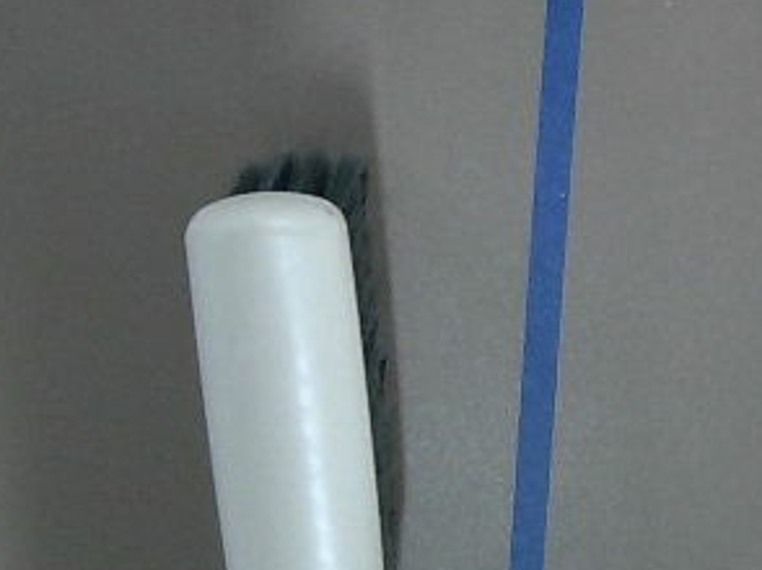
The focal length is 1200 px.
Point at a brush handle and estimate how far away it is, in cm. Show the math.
Location: (270, 270)
Endpoints: (217, 504), (375, 486)
Span in the image = sqrt((375 - 217)^2 + (504 - 486)^2) = 159 px
Real span ≈ 3.8 cm
Distance = focal length * real span / span in the image = 1200 * 3.8 / 159 = 28.7 cm
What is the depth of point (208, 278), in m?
0.279
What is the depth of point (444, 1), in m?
0.325
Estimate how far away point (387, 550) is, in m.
0.352
